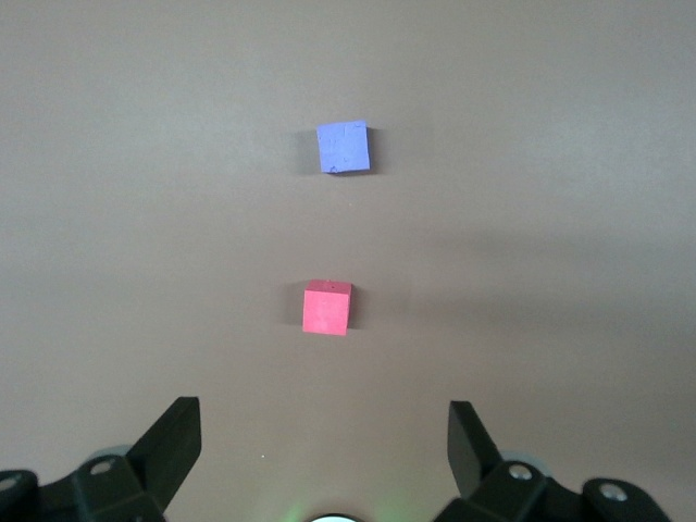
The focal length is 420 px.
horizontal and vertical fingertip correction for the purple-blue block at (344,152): 0.1 cm right, then 17.1 cm up
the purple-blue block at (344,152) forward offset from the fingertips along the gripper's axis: 37.9 cm
